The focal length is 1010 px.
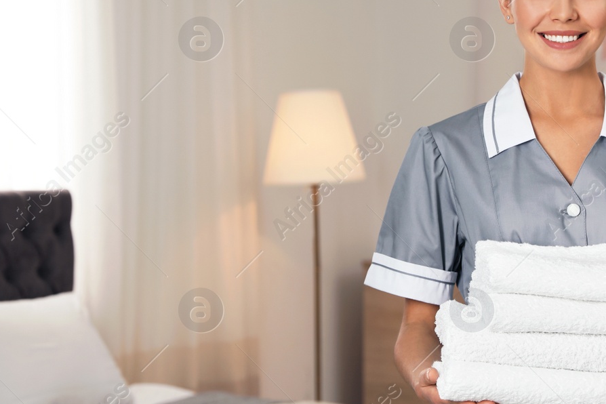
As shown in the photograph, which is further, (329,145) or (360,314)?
(360,314)

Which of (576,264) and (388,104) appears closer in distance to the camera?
(576,264)

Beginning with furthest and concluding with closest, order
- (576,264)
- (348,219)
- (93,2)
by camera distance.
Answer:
(348,219) → (93,2) → (576,264)

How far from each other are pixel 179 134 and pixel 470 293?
275 centimetres

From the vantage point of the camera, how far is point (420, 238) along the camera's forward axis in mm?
1182

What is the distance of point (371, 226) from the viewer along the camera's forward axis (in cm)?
489

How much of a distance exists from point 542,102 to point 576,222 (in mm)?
160

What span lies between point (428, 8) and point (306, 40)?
0.73 m

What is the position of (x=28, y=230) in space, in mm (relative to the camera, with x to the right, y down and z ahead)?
(-863, 88, 3222)

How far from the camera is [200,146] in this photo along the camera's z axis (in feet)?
12.6

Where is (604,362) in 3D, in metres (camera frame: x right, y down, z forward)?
(0.30, 0.16, 1.00)

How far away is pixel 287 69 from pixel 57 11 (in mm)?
1196

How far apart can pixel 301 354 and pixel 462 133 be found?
3.31 metres

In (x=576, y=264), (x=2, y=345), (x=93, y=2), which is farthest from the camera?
(x=93, y=2)

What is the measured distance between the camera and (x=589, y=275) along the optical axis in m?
1.01

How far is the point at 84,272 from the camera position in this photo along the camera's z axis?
3498 millimetres

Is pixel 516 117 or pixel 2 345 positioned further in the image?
pixel 2 345

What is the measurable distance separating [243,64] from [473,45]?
1212 millimetres

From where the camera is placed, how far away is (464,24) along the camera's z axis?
4683 mm

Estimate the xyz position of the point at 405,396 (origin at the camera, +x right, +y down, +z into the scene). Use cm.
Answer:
(43, 82, 428)

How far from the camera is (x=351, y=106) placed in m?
4.70

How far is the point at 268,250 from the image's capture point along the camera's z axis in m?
4.21

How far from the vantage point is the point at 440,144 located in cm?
120
